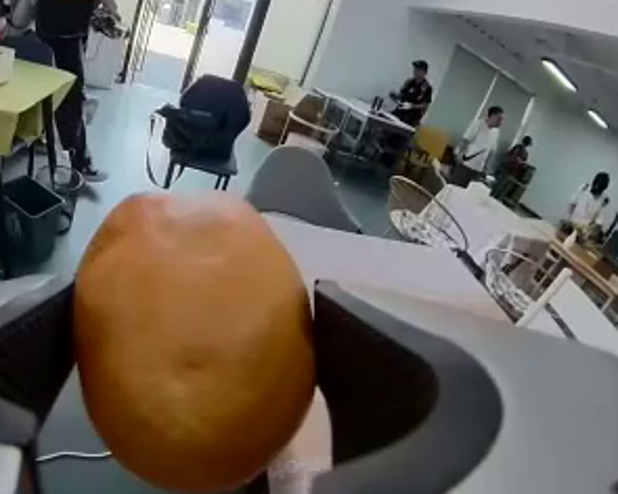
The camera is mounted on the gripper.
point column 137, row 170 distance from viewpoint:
1.99 m
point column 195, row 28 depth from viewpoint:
3.19 m
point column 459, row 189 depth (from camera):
2.31 m
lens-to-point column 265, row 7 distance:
3.36 m
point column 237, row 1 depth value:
3.19 m
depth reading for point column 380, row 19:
3.85 m
